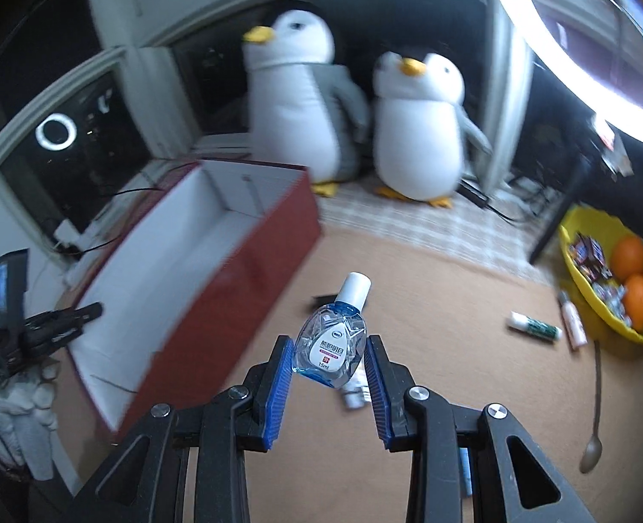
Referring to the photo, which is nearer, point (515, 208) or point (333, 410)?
point (333, 410)

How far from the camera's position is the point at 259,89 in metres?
0.305

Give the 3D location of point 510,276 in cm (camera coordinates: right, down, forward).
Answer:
(23.0, 1.5, 26.1)

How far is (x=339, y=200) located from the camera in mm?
382

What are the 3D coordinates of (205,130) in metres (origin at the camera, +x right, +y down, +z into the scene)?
(-0.314, -0.358, 0.603)

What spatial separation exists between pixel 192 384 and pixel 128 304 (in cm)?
19.2

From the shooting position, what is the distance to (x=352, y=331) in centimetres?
11.7

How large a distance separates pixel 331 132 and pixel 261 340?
0.914 ft

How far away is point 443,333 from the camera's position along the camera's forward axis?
23.8 cm

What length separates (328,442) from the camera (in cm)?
19.3

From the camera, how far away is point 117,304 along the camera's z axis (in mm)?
273

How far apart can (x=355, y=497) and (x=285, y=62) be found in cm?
47.1

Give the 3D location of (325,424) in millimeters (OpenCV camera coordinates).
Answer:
(3, 145, 204)

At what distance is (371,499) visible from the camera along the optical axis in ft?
0.504

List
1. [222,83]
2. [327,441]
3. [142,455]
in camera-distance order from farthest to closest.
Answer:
[222,83] → [327,441] → [142,455]

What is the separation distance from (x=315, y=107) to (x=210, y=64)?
1.153 ft

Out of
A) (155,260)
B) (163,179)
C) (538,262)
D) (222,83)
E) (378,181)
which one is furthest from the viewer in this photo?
(163,179)

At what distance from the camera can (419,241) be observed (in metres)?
0.315

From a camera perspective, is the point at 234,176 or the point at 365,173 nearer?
the point at 234,176

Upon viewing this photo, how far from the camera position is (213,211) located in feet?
1.287

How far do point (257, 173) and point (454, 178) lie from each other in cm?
25.5

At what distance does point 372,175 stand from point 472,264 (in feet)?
0.718
